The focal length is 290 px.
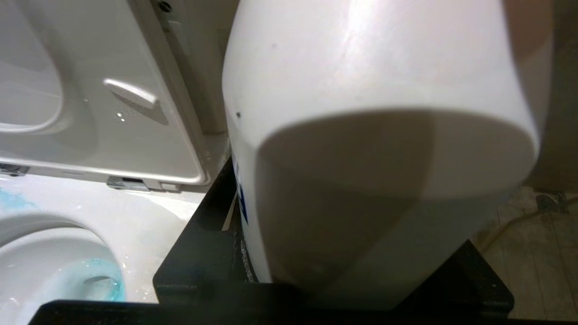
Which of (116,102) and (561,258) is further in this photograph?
(561,258)

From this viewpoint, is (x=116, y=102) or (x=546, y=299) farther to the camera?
(x=546, y=299)

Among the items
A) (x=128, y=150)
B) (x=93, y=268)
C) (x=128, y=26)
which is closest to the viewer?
(x=128, y=26)

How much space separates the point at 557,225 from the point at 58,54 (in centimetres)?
121.1

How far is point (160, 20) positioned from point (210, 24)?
0.157 ft

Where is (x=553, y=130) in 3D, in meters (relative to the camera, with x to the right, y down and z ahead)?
(0.606, -0.076, 0.663)

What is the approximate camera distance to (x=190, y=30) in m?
0.244

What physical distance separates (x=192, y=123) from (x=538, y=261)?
1.010 metres

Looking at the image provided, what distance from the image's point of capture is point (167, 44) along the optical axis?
0.765 feet

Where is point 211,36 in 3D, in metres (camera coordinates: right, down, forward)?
(-0.074, -0.117, 0.267)

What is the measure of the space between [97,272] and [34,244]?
0.114 m

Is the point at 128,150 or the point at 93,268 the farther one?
the point at 93,268

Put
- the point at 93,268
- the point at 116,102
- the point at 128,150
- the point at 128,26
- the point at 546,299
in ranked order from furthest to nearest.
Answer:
1. the point at 546,299
2. the point at 93,268
3. the point at 128,150
4. the point at 116,102
5. the point at 128,26

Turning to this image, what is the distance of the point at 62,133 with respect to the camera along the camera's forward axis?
30.9cm

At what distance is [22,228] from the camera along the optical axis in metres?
0.411

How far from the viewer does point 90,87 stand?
252 mm

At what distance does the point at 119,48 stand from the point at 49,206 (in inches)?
11.46

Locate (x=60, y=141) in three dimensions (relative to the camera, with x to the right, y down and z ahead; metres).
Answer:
(-0.259, -0.024, 0.322)

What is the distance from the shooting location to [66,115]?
0.911 feet

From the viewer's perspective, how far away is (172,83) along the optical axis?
254 mm

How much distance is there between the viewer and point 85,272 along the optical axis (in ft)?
1.656

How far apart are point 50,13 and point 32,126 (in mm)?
160

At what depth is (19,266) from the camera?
44.0 centimetres
